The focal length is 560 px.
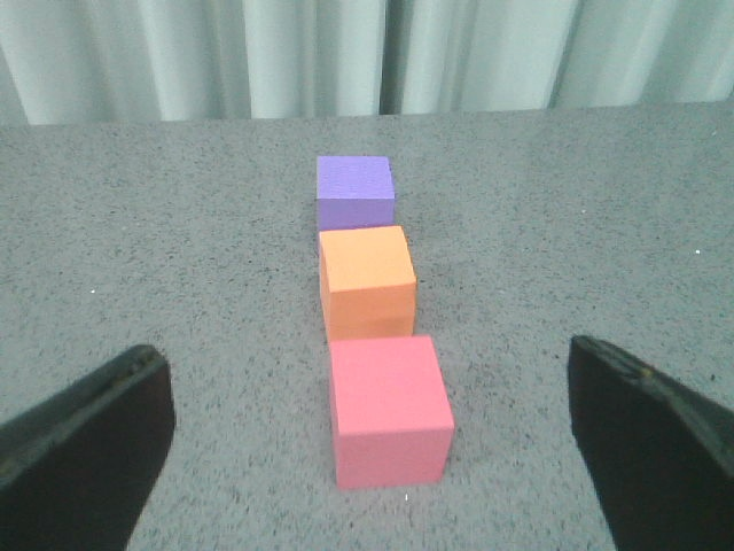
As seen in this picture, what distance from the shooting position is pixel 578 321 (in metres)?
0.424

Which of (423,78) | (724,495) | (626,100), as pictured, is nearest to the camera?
(724,495)

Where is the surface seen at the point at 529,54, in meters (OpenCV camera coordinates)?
(0.185, -0.224, 0.648)

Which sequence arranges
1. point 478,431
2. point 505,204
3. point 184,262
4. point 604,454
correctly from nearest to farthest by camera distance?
1. point 604,454
2. point 478,431
3. point 184,262
4. point 505,204

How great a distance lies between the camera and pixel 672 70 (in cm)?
72.4

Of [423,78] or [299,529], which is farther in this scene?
[423,78]

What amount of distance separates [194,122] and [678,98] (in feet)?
2.001

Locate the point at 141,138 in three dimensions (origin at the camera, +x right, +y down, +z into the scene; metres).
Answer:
(-0.235, -0.116, 0.588)

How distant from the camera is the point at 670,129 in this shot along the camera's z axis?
25.84 inches

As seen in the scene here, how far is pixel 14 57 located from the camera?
0.548 m

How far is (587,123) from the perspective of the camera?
25.95 inches

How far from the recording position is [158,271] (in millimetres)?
444

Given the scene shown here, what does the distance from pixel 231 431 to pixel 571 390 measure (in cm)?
28.4

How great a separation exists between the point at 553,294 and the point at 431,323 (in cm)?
10.5

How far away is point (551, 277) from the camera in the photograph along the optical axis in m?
0.461

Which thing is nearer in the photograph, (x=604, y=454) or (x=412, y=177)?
(x=604, y=454)

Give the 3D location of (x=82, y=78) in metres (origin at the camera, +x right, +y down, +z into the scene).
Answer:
(-0.298, -0.179, 0.592)

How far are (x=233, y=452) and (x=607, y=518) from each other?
0.281m

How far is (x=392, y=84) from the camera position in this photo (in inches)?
25.96

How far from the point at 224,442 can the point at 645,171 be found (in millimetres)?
489

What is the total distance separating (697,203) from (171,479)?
51.6 centimetres

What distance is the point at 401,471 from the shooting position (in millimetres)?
311

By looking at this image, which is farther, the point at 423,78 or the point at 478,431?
the point at 423,78
